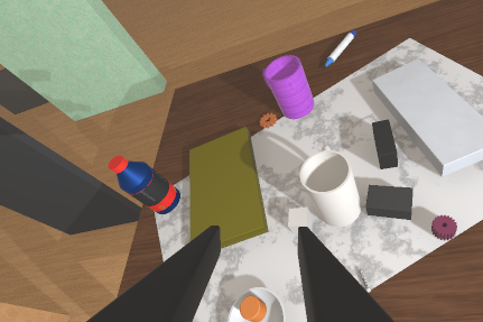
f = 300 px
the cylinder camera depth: 40.8 cm
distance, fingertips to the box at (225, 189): 40.5 cm
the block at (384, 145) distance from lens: 47.3 cm
